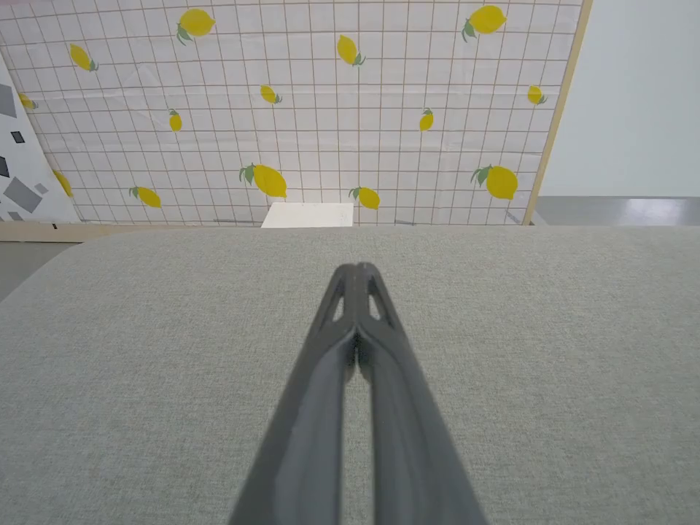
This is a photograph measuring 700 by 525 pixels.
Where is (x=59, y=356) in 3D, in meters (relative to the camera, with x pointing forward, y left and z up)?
(0.287, 0.242, -0.078)

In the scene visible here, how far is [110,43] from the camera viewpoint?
73.8cm

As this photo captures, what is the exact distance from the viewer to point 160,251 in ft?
1.360

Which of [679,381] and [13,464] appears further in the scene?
[679,381]

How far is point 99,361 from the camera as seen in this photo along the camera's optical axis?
0.281m

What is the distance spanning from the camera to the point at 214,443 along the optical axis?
0.224 m

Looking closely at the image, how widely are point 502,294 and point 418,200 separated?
656mm

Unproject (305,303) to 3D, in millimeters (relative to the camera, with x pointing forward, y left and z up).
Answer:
(324, 40, -37)

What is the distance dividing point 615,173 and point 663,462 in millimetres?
1131

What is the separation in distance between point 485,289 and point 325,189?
2.214ft

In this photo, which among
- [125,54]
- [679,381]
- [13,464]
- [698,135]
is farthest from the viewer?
[698,135]

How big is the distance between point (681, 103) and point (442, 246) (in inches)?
41.70

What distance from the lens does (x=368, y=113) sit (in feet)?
2.697

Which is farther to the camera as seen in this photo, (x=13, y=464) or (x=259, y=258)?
(x=259, y=258)

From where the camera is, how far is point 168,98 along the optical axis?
31.83 inches

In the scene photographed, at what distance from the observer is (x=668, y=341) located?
0.279 metres

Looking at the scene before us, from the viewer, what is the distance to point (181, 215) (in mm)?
1008

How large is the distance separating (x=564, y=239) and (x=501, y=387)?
0.236m

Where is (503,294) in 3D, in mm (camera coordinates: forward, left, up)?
(329, -139, -28)

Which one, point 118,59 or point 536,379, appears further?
point 118,59

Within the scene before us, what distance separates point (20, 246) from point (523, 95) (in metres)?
1.532

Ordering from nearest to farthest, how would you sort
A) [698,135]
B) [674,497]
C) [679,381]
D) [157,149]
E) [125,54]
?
1. [674,497]
2. [679,381]
3. [125,54]
4. [157,149]
5. [698,135]

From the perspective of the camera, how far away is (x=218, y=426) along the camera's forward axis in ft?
0.765
